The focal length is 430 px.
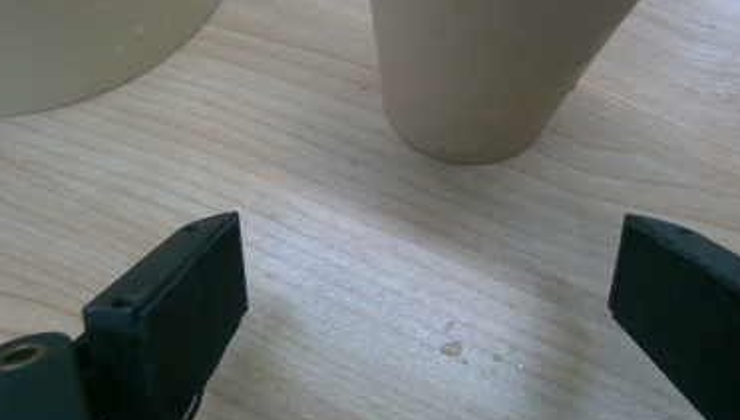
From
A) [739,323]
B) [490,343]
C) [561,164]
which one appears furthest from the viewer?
[561,164]

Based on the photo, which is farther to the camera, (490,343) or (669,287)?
(490,343)

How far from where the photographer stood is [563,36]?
8.0 cm

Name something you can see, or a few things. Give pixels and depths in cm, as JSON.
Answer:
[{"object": "small paper cup", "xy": [496, 56], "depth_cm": 8.6}]

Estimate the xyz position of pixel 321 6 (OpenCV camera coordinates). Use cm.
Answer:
(-1.8, -7.7, 16.4)

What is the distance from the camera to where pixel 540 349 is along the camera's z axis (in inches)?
4.21

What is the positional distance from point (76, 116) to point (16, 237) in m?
0.04

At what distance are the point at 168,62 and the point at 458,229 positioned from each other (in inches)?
4.52

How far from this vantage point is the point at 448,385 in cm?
10.4

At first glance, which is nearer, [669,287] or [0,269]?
[669,287]

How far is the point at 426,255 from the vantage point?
118 millimetres

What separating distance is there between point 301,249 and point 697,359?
9.0 centimetres

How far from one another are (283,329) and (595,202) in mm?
95

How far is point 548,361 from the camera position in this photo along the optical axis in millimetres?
106

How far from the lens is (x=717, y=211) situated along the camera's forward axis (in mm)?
123

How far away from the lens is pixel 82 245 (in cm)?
12.2

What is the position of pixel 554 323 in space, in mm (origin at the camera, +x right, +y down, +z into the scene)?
(48, 29, 110)

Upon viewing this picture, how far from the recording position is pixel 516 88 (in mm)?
95
